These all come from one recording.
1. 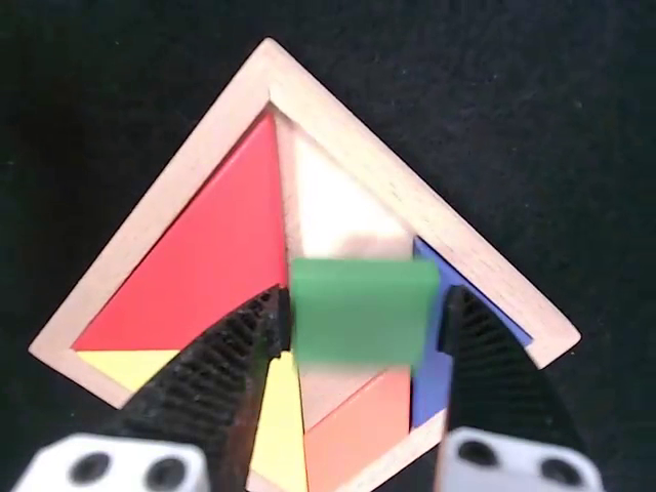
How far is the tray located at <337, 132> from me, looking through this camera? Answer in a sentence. The tray located at <337, 132> sits about 12.3 centimetres away.
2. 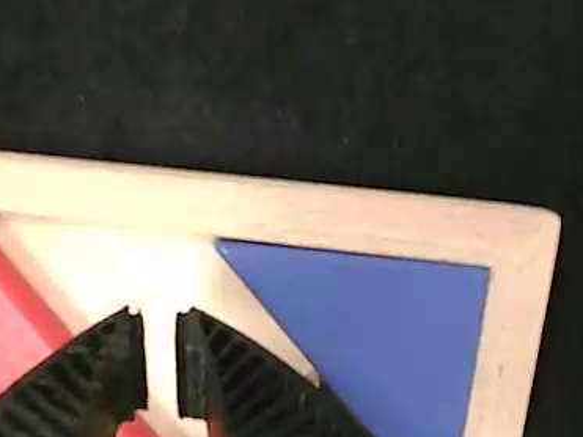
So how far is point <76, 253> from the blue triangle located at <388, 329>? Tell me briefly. Approximately 6.3 centimetres.
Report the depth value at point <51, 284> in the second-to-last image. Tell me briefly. Maybe 14.4 centimetres.
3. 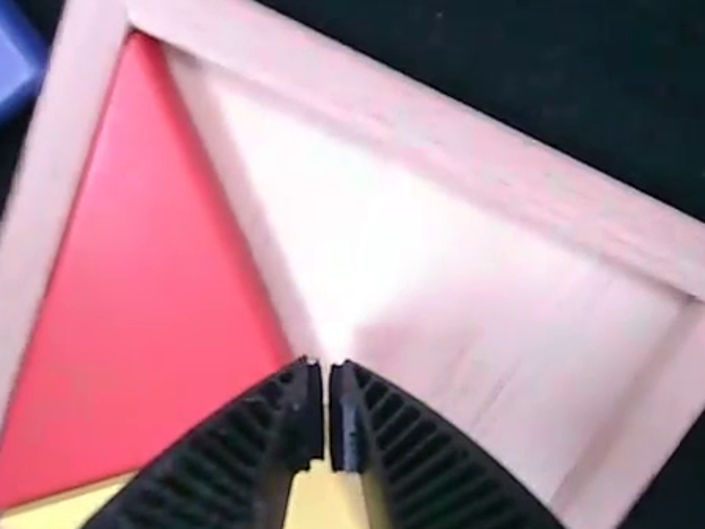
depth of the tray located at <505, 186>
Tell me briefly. 11.9 centimetres from the camera.
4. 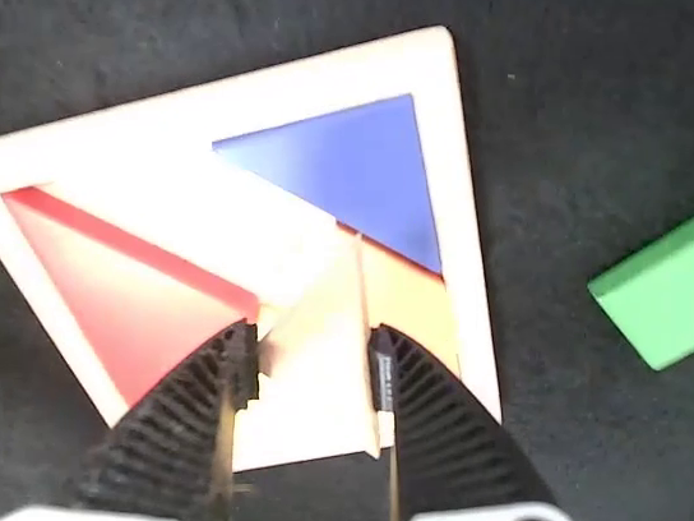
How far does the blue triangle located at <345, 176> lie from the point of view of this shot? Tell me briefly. About 14.7 centimetres.
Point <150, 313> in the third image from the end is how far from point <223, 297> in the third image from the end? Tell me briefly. Close to 1.6 centimetres.
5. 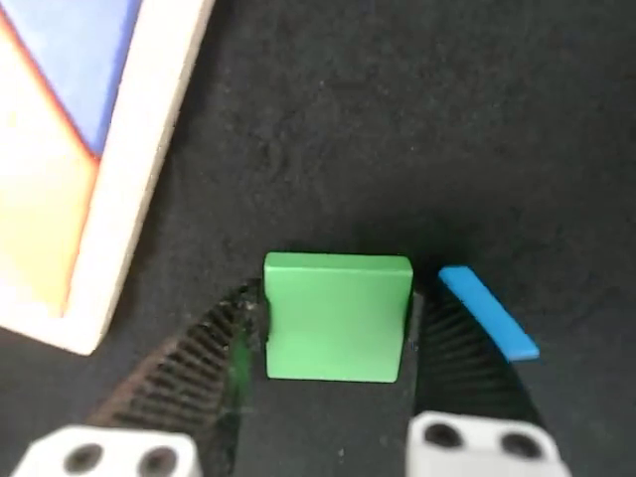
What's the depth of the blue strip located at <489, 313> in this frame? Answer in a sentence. The depth is 10.8 centimetres.
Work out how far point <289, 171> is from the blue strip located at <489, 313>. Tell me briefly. About 6.0 centimetres.
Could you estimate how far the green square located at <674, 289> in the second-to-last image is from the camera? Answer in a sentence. It's about 15.8 centimetres away.
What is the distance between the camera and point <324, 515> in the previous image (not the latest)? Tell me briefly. Depth: 21.8 centimetres.
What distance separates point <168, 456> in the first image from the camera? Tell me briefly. Looks like 7.4 centimetres.
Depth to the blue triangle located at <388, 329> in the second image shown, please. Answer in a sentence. The depth is 13.4 centimetres.
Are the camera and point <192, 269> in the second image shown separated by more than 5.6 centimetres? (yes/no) yes
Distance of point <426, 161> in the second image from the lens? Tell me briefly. Close to 13.3 centimetres.
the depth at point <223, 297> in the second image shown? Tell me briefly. Looks like 13.9 centimetres.
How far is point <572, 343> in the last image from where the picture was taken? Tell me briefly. Maybe 13.5 centimetres.
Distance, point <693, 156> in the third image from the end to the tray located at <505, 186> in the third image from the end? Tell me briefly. About 3.3 centimetres, straight-line.
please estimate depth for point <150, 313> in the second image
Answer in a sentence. That's 14.1 centimetres.
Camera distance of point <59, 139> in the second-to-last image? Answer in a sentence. It's roughly 14.3 centimetres from the lens.
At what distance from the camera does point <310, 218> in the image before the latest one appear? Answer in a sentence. Point <310, 218> in the image before the latest one sits about 15.5 centimetres away.
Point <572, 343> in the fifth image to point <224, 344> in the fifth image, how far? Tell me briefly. About 10.3 centimetres apart.
